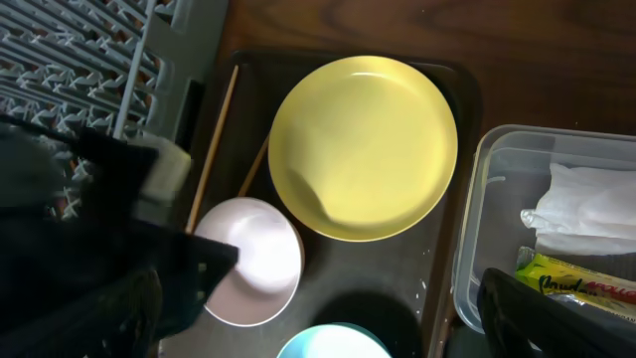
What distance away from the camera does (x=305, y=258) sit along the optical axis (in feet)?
1.103

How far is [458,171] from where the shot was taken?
0.307 meters

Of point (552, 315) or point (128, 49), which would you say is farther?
point (128, 49)

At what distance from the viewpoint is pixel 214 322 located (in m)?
0.356

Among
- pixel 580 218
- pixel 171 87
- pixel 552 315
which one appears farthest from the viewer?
pixel 171 87

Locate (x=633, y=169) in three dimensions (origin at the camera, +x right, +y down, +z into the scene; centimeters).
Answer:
(23.2, -0.6, 23.4)

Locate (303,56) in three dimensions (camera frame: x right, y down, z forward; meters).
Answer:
(-0.013, -0.139, 0.369)

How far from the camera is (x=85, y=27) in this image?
0.439m

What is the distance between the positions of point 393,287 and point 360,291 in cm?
3.2

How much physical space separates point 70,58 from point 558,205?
591mm

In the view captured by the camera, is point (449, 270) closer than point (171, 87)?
Yes

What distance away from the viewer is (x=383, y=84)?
33.8cm

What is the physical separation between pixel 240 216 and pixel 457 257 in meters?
0.210

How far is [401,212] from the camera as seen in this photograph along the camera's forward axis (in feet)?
1.033

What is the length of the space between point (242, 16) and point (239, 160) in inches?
7.24

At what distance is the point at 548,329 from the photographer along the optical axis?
0.067 metres

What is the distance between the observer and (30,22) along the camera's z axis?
1.538 feet
